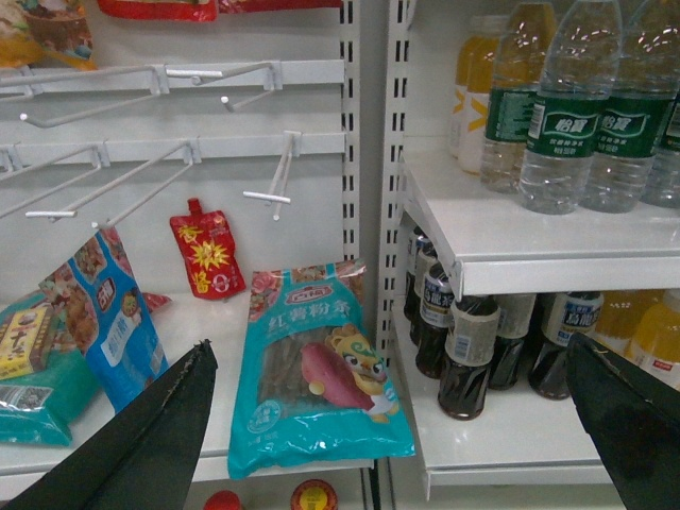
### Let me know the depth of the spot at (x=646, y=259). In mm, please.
Around 378 mm

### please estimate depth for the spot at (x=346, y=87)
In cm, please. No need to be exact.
Around 63 cm

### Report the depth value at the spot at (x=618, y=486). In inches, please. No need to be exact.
Around 3 in

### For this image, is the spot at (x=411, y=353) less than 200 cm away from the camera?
Yes

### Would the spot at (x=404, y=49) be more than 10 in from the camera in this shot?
Yes

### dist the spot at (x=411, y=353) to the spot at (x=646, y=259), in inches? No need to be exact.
Around 16 in

